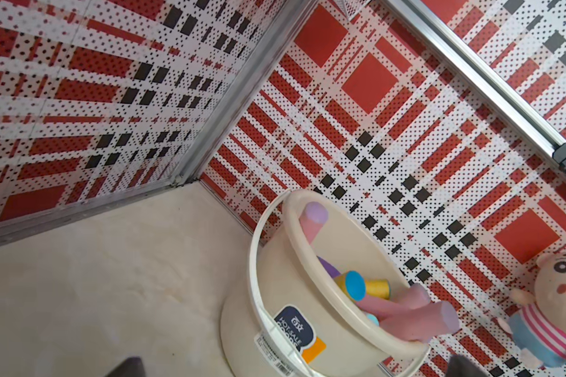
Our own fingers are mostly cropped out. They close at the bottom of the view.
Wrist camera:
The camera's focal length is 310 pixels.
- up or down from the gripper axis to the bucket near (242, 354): down
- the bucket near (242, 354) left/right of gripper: left
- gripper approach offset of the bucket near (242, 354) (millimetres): 167
